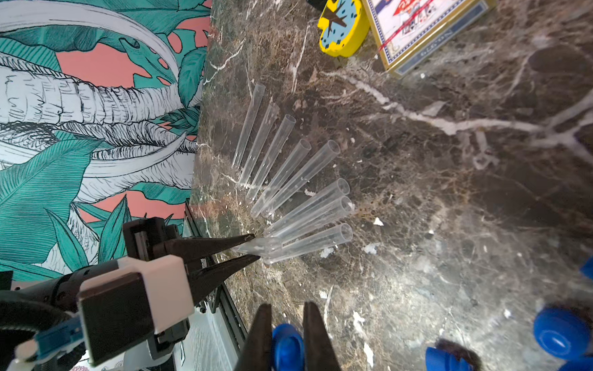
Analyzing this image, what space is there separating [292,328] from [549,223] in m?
0.129

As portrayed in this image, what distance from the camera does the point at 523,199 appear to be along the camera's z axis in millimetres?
122

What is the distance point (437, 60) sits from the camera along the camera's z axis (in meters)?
0.155

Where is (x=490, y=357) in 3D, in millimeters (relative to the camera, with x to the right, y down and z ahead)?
(105, 87, 130)

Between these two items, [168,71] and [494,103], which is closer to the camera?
[494,103]

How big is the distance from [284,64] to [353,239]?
0.229 metres

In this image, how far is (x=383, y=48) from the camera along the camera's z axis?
16.7 centimetres

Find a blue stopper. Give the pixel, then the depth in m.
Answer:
(288, 351), 0.081 m

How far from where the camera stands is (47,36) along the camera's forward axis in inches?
18.72

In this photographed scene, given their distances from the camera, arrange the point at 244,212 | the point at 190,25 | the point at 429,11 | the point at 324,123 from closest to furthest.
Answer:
the point at 429,11
the point at 324,123
the point at 244,212
the point at 190,25

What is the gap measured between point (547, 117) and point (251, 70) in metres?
0.367

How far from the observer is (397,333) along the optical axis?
0.170m

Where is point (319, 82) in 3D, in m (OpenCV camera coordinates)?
(0.024, -0.104, 0.248)

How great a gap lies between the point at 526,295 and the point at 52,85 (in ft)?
2.734

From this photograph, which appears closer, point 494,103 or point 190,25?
point 494,103

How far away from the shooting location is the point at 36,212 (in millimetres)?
553

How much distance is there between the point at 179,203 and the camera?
75.6 cm

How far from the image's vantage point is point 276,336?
85mm
